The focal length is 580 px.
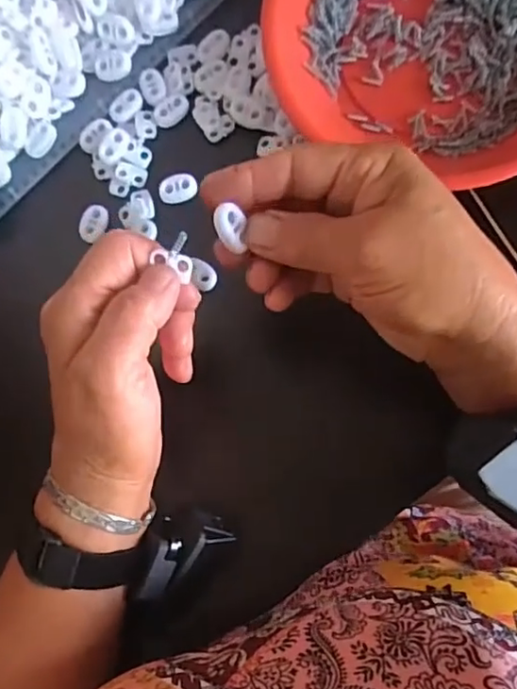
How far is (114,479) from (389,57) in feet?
0.964

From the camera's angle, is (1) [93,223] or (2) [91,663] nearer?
(2) [91,663]

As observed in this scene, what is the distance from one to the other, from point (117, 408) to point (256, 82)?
24.3cm

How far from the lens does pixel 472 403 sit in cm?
27.7

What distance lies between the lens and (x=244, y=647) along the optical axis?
22.4cm

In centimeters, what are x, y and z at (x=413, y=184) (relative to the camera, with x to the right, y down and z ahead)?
(6.2, -6.0, 25.3)

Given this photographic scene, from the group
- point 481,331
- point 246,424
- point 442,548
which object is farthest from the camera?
point 246,424

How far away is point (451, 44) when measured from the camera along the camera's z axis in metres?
0.381

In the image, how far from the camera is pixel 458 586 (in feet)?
0.706

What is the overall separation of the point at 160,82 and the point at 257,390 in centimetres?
19.7

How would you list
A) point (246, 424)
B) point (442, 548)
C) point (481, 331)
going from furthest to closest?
point (246, 424) → point (442, 548) → point (481, 331)

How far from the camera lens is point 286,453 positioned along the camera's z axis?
409 millimetres

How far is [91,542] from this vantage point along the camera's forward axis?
252 mm

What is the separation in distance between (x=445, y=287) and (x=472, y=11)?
219 millimetres

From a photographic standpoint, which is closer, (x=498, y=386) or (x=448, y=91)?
(x=498, y=386)

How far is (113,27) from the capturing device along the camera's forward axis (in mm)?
393

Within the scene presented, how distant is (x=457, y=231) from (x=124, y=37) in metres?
0.253

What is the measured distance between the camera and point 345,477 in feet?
1.325

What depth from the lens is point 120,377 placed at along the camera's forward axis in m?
0.232

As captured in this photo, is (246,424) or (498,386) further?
(246,424)

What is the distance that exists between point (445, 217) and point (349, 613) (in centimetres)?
16.4

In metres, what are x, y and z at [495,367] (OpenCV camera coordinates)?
(0.101, 0.012, 0.252)

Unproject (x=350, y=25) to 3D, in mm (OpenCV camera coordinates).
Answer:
(53, -179, 389)
